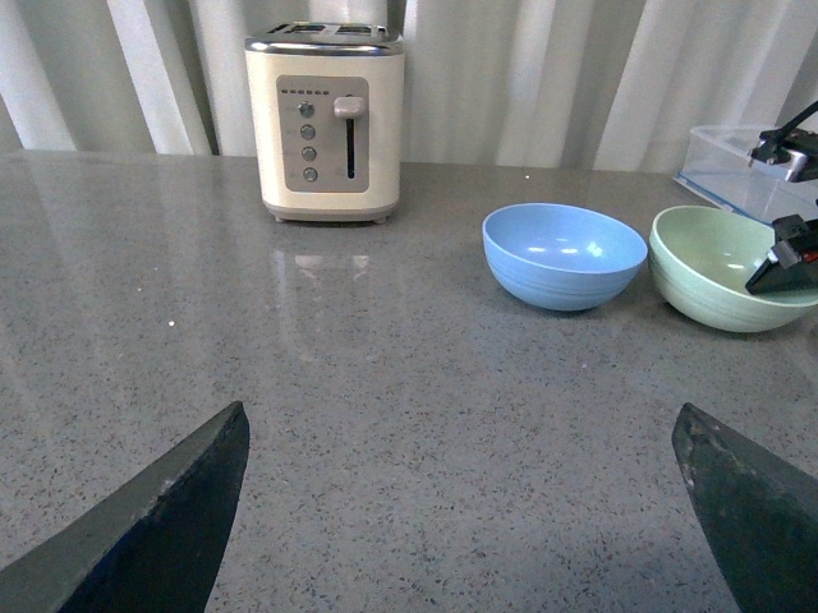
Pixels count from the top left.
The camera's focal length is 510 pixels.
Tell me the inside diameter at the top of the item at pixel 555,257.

13.1 centimetres

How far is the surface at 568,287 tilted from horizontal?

76°

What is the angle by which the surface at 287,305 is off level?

0°

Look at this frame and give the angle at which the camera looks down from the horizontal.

32°

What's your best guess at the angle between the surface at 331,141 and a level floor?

88°

